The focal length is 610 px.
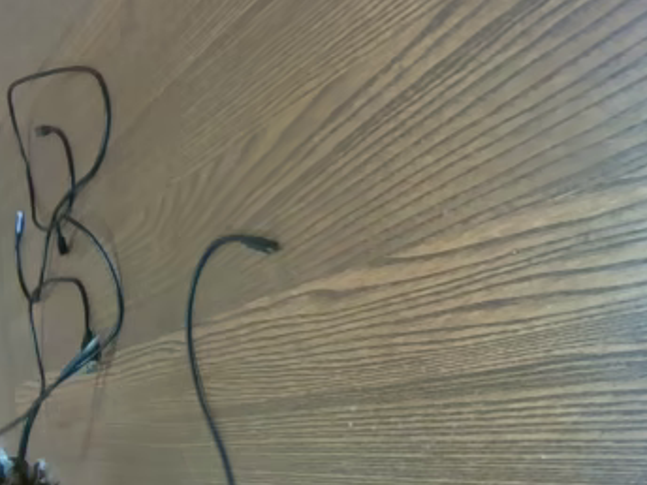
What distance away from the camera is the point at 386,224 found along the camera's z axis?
1.182 ft

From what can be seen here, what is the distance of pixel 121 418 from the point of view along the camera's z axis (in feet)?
2.06

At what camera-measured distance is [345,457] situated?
384mm

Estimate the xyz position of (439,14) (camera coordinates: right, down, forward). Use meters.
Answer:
(0.063, -0.124, 0.334)

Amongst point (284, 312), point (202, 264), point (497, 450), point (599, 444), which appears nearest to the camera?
point (599, 444)

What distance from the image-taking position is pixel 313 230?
0.41 m

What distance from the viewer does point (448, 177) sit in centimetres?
32.8

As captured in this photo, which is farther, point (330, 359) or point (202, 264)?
point (202, 264)

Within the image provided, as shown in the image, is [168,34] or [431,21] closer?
[431,21]

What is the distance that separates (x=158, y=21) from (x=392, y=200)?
0.33 metres

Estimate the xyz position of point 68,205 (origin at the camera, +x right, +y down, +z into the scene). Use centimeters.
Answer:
(-29.5, -4.2, 72.9)

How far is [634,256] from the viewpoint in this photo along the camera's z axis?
0.834 feet

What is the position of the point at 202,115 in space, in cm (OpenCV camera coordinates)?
(-9.9, -10.4, 51.3)

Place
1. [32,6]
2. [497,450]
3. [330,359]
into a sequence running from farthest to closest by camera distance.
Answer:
[32,6]
[330,359]
[497,450]

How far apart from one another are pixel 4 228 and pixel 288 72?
26.11 inches

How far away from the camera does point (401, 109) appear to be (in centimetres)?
35.4

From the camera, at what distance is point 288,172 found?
429 mm

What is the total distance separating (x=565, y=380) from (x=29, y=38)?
718mm

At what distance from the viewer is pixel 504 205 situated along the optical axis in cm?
30.2

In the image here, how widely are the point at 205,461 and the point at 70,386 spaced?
0.996 feet

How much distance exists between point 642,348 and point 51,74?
0.74 m

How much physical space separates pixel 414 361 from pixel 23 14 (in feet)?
1.99

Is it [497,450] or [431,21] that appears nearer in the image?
[497,450]
